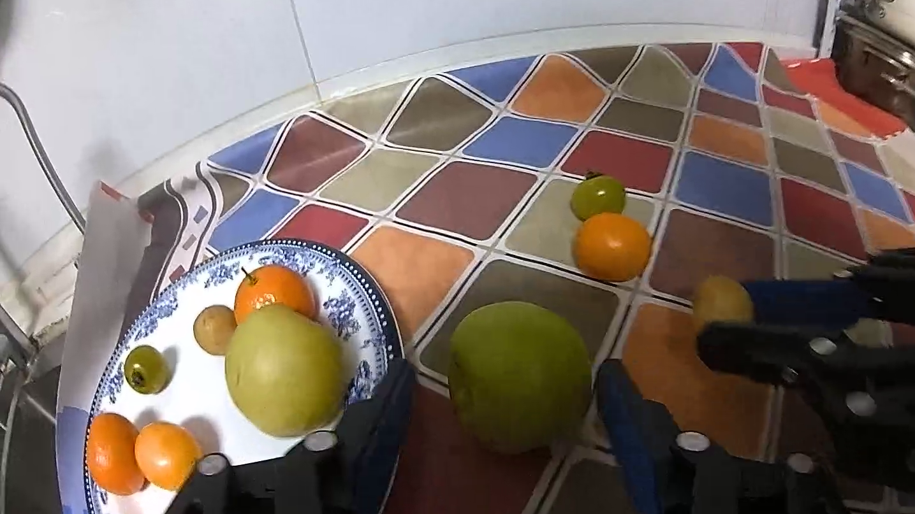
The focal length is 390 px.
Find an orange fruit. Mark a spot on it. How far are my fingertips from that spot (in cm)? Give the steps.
Where the fingertips would meet: pixel (504, 368), depth: about 13.1 cm
Orange fruit: pixel (611, 243), depth: about 16.5 cm
Forward = object depth - fingertip depth = 16.5 - 13.1 = 3.4 cm
Right of the fingertips: about 4.6 cm
Down from the fingertips: about -4.5 cm
Total distance = sqrt(forward^2 + right^2 + down^2) = sqrt(3.4^2 + 4.6^2 + (-4.5)^2) = 7.3 cm
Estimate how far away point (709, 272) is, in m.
0.18
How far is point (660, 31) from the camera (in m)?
0.35
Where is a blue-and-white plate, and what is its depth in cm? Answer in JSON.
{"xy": [196, 401], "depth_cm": 14.3}
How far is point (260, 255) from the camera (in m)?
0.20
